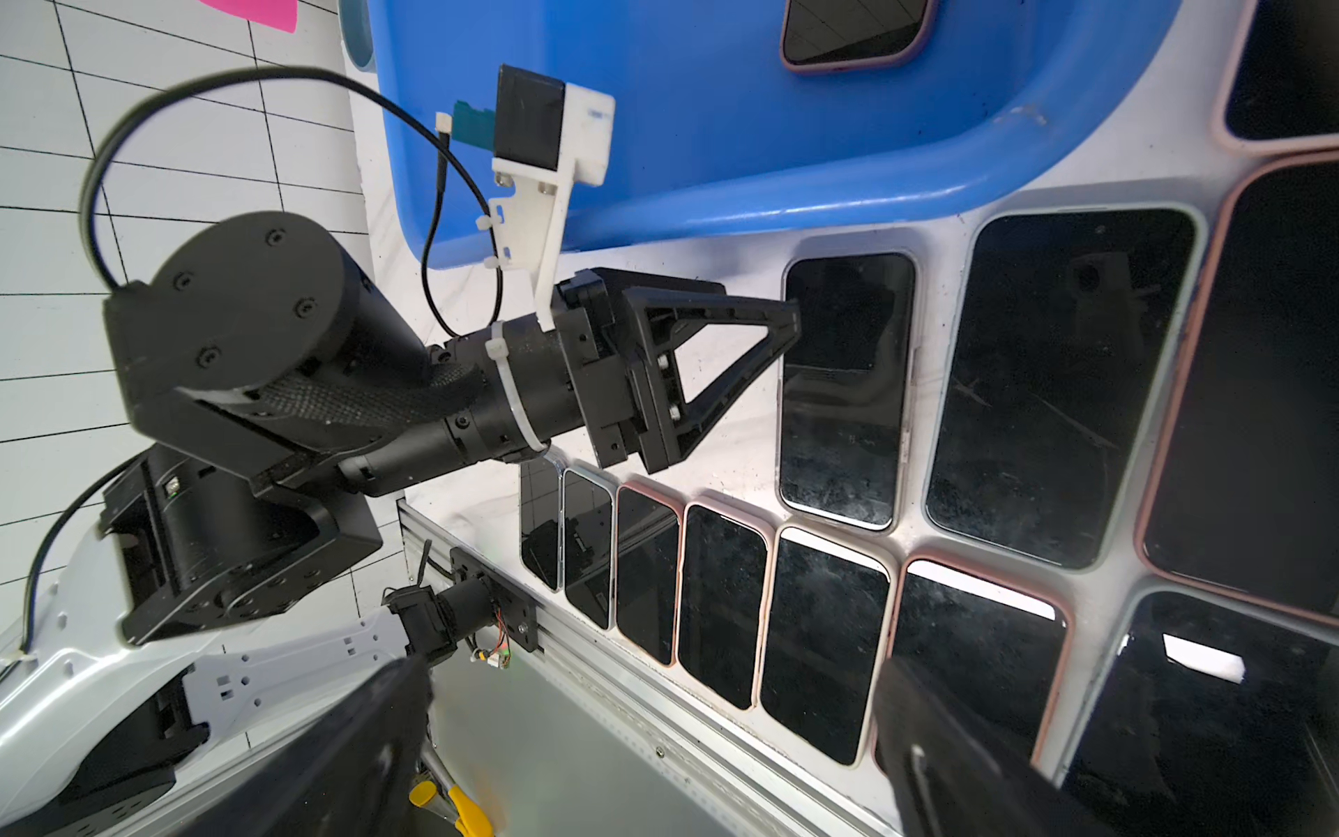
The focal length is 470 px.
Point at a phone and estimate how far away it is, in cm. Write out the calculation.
Position in the image: (834, 33)
Endpoints: (782, 36), (927, 36)
Apparent size = 927 - 782 = 145 px
Physical size ≈ 7.4 cm
Distance = focal length * physical size / apparent size = 470 * 7.4 / 145 = 24.0 cm
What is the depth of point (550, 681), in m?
0.57
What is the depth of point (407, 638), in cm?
53.5
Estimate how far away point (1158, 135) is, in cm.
18.2
